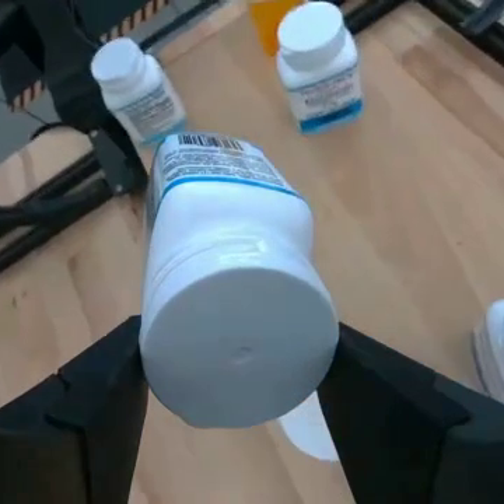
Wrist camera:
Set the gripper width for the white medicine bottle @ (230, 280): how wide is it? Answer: 1.4 in
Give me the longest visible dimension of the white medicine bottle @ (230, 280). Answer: 2.8 in
